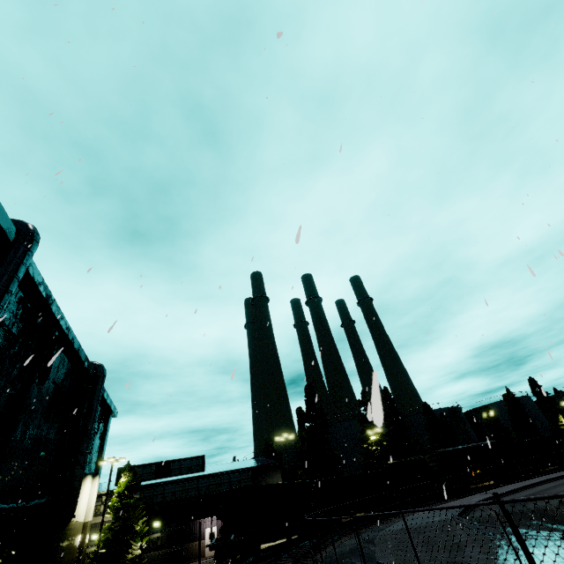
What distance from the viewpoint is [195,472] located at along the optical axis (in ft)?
124

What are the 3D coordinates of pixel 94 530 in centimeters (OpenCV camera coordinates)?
(-1997, 2655, 3008)

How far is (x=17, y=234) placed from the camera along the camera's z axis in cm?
1409

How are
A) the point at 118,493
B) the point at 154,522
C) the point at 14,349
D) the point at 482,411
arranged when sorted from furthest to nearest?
the point at 482,411, the point at 154,522, the point at 118,493, the point at 14,349

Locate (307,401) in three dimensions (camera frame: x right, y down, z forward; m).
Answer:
(4.47, 21.25, 50.19)

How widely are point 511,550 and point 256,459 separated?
4366cm

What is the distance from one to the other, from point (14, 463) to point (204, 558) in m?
25.7

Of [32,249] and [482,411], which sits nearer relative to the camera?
[32,249]

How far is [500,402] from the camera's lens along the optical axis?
66.4m

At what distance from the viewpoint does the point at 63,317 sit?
19875mm

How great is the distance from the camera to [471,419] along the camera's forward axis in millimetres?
68875

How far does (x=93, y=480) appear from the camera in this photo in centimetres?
3002

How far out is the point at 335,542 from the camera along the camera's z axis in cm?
2086

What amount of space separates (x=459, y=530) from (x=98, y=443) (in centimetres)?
3472

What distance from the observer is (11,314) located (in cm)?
1582

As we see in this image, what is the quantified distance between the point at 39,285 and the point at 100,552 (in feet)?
88.1

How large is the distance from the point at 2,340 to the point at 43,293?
3.21 meters

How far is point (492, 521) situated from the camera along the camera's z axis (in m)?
17.0

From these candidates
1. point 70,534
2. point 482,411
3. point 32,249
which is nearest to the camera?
point 32,249

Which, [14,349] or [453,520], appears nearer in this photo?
[14,349]

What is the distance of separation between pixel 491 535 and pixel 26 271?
85.6ft

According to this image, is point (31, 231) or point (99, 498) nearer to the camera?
point (31, 231)

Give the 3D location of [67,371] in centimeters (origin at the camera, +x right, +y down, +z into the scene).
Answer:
(-1767, 736, 2322)
